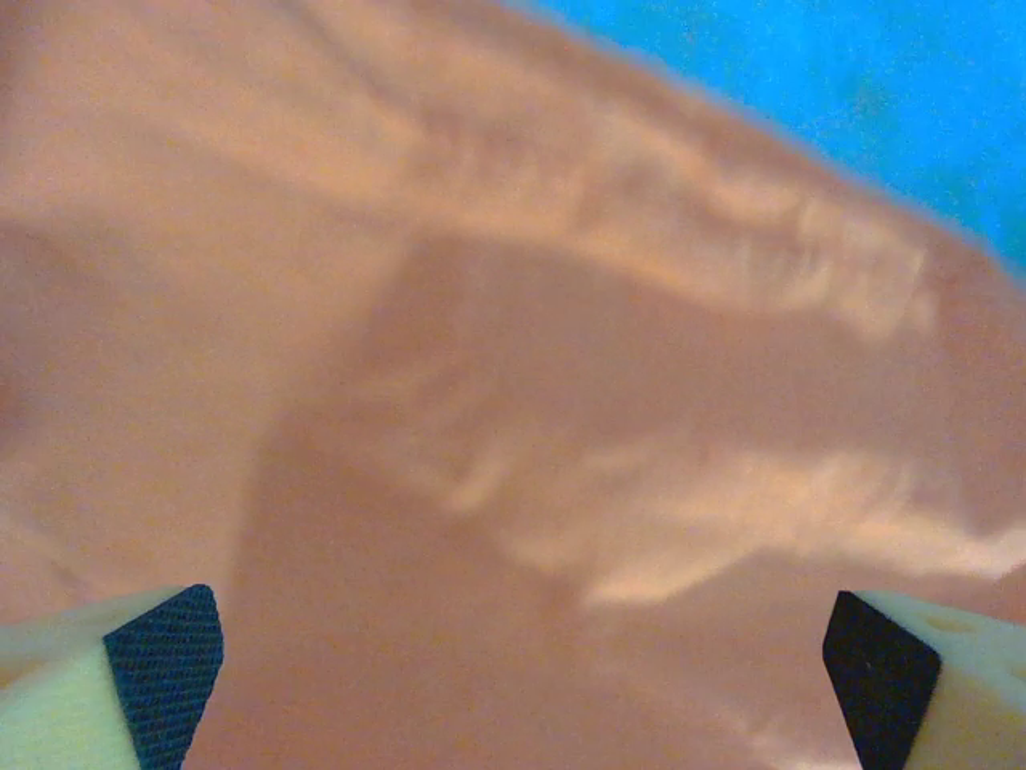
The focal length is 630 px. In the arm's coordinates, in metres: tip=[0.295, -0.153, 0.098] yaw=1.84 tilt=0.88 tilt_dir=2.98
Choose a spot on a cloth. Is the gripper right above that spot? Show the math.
Cloth: pixel (428, 332)
Where the gripper would land: (376, 568)
Error right in the picture ≈ 0.011 m
Error up in the picture ≈ 0.069 m
Picture right, in the arm's axes = (cos(yaw), sin(yaw)) = (cos(1.84), sin(1.84)) = (-0.266, 0.964)
Picture up, in the arm's axes = (-sin(yaw), cos(yaw)) = (-0.964, -0.266)
Move = error right × picture right + error up × picture up = 0.011 × (-0.266, 0.964) + 0.069 × (-0.964, -0.266) = (-0.069, -0.008) m
Goal = tip + move = (0.295, -0.153) + (-0.069, -0.008) = (0.226, -0.161) m
Length of the move = √((-0.069)² + (-0.008)²) = 0.069 m
Lined up (within 0.02 m)? 0.069 ≥ 0.02, so no
